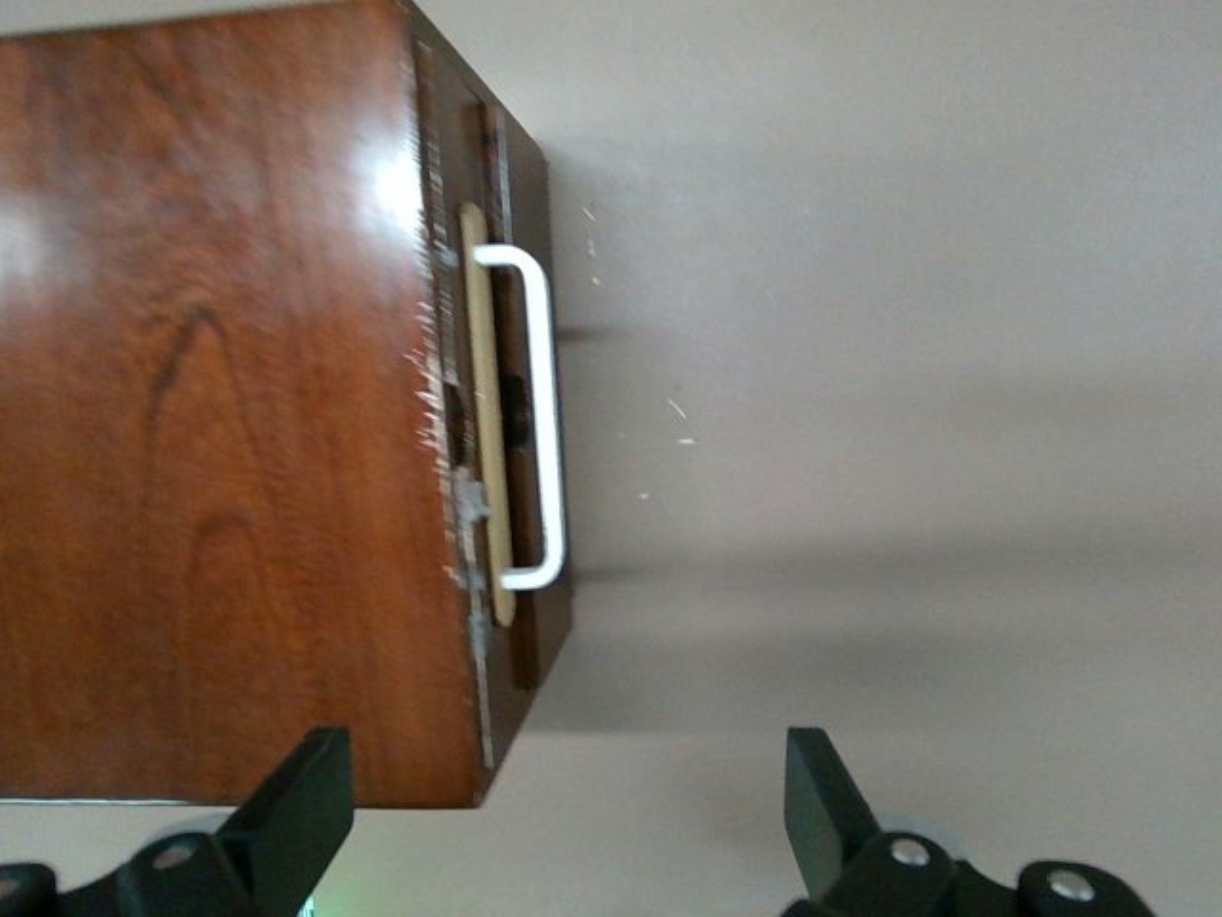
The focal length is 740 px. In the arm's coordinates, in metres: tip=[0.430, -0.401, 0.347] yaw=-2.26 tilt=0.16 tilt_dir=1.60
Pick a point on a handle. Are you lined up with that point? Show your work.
Handle: at (489, 256)
Going straight down, the gripper lands at: (663, 458)
Error right in the picture ≈ -0.071 m
Error up in the picture ≈ 0.124 m
Picture right, in the arm's axes = (cos(yaw), sin(yaw)) = (cos(-2.26), sin(-2.26)) = (-0.636, -0.772)
Picture up, in the arm's axes = (-sin(yaw), cos(yaw)) = (0.772, -0.636)
Move = error right · picture right + error up · picture up = -0.071 · (-0.636, -0.772) + 0.124 · (0.772, -0.636) = (0.141, -0.024) m
New position = tip + move = (0.430, -0.401) + (0.141, -0.024) = (0.571, -0.425) m
Length of the move = √(0.141² + (-0.024)²) = 0.143 m
Lined up (within 0.02 m)? 0.143 ≥ 0.02, so no
